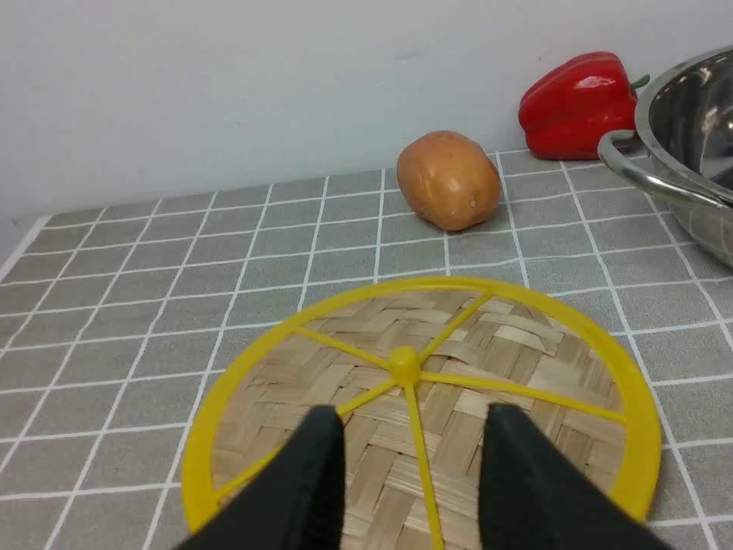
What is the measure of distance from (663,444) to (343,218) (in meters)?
0.282

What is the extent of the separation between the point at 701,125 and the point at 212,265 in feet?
1.127

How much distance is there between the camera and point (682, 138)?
1.448 feet

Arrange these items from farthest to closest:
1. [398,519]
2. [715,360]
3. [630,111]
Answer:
[630,111]
[715,360]
[398,519]

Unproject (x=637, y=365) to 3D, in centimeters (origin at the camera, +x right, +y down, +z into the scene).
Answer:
(13.6, 4.6, 34.1)

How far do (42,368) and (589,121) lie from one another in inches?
15.48

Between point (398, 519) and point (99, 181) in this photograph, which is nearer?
point (398, 519)

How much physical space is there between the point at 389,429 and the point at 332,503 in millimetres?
191

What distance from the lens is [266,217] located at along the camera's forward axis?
0.525 m

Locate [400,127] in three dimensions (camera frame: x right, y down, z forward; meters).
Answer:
(0.027, -0.118, 0.549)

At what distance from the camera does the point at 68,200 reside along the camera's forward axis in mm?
583

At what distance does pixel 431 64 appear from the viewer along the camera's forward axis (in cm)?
52.2

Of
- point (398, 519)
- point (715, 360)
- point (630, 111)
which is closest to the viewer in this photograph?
point (398, 519)

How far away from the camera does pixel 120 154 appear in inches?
22.01

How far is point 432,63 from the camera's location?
1.712 ft

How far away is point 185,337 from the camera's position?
1.370 ft

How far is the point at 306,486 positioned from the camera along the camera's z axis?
0.285ft

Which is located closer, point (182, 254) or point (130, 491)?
point (130, 491)

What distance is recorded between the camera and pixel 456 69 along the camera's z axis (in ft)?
1.719

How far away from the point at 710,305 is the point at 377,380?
19.5 centimetres

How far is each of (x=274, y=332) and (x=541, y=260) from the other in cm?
17.2

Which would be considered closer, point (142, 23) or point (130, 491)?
point (130, 491)

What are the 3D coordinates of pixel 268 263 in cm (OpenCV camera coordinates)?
(-6.6, -0.8, 47.2)
